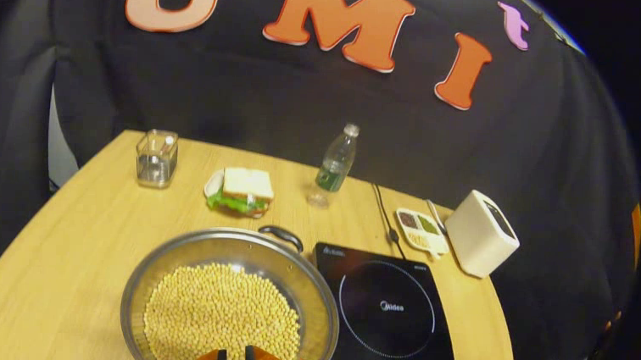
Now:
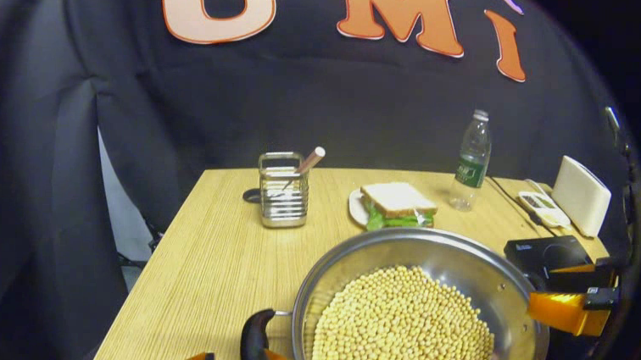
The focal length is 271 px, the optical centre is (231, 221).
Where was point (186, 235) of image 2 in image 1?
[84, 182]
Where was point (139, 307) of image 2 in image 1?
[35, 227]
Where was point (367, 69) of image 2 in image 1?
[283, 69]
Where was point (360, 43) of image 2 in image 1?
[282, 46]
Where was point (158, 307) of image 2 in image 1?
[45, 229]
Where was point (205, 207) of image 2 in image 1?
[108, 162]
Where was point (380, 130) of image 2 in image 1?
[280, 123]
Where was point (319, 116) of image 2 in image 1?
[228, 102]
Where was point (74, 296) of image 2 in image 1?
[8, 220]
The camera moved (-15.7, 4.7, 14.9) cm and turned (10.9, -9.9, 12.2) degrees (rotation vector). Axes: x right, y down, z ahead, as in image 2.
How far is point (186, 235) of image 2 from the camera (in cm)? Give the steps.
Same point in image 1: (84, 182)
Lens distortion: too large to triangulate
Depth by eye ≈ 41.8 cm
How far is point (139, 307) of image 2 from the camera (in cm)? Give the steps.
Same point in image 1: (35, 227)
Lens distortion: too large to triangulate
Depth by eye ≈ 29.3 cm
